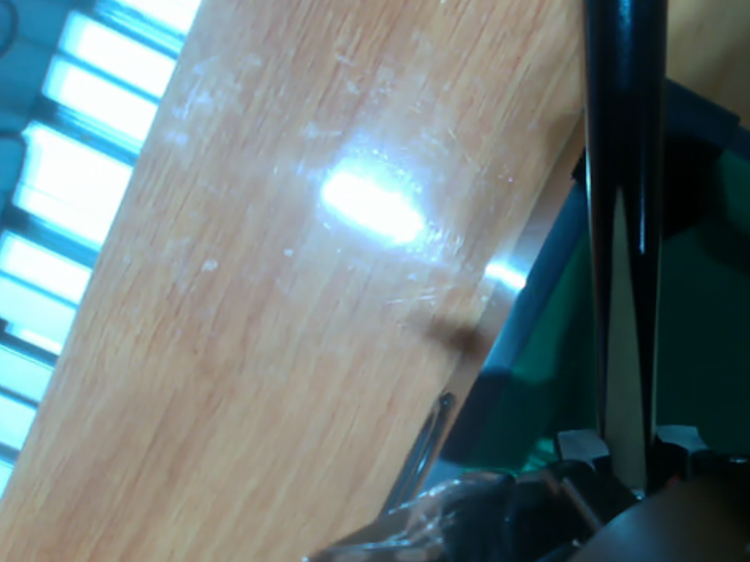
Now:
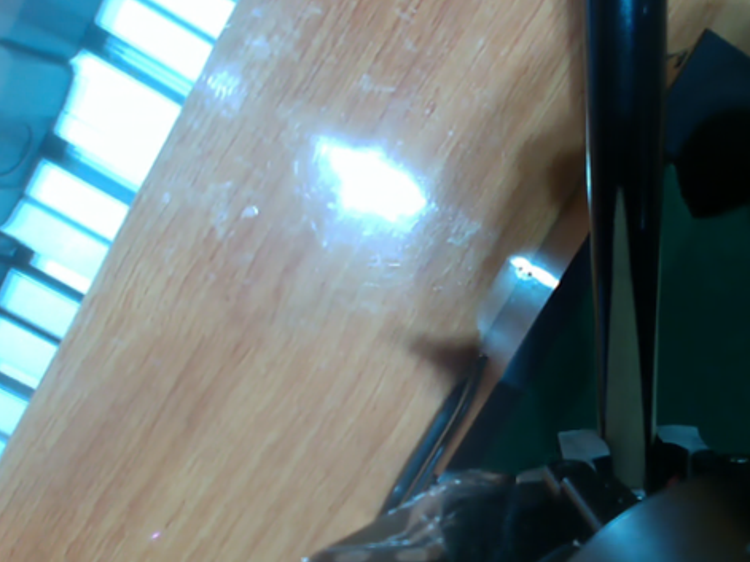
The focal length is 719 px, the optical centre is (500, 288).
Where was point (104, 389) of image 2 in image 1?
[85, 448]
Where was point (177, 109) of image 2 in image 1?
[129, 171]
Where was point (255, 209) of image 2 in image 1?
[214, 262]
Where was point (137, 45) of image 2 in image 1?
[86, 112]
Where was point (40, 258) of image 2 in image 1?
[14, 327]
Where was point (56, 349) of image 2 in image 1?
[35, 413]
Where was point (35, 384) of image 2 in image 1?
[20, 448]
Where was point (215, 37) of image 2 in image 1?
[159, 97]
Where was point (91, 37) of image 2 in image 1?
[40, 108]
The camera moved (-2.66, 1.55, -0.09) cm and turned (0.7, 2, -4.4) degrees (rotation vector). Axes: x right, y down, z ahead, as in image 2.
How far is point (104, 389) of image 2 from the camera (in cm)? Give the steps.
In image 1: (85, 448)
Lens distortion: small
Without the rotation = (85, 448) rotated by (-0.7, -2, 4.4) degrees = (38, 427)
Disparity in x = 38 - 104 = -66 px
Pixels from centre = 38 - 500 = -462 px
Depth = (focal length * move right - pixels from centre * move ahead) / disparity = (719 * (-2.66) - (-462) * (-0.09)) / (-66) = (-1912.54 - 41.58) / (-66) = -1954.12 / (-66) = 29.6 cm
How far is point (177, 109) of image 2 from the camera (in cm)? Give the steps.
In image 1: (129, 171)
Lens distortion: small
Without the rotation = (129, 171) rotated by (-0.7, -2, 4.4) degrees = (107, 148)
Disparity in x = 107 - 177 = -70 px
Pixels from centre = 107 - 500 = -393 px
Depth = (focal length * move right - pixels from centre * move ahead) / disparity = (719 * (-2.66) - (-393) * (-0.09)) / (-70) = (-1912.54 - 35.37) / (-70) = -1947.91 / (-70) = 27.8 cm
